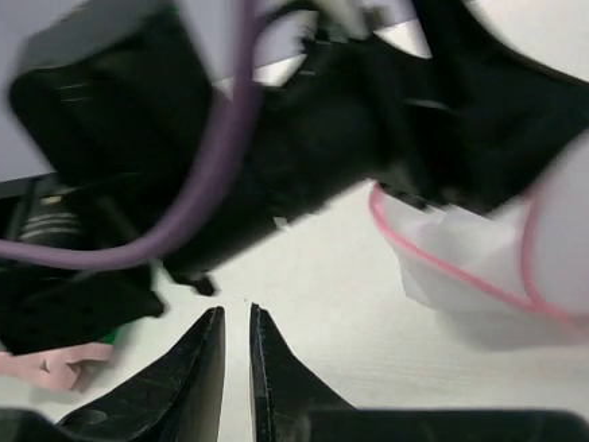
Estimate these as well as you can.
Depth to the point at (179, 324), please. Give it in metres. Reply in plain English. The distance from the camera to the point at (179, 324) is 0.583 m.
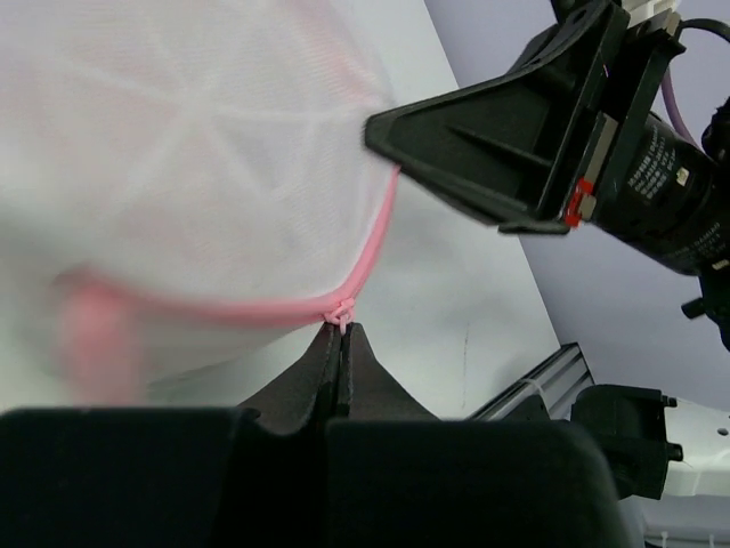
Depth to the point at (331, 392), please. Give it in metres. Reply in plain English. The distance from the camera to the point at (331, 392) is 0.088 m.
